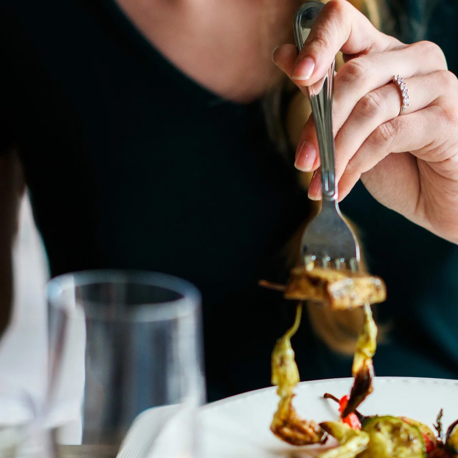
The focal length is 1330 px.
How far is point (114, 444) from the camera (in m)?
0.45
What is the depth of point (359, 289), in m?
0.59
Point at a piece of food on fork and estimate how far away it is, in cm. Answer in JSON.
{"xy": [335, 288], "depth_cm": 58.5}
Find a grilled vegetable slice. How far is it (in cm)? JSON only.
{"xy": [287, 391], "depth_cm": 61.9}
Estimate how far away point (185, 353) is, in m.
0.44
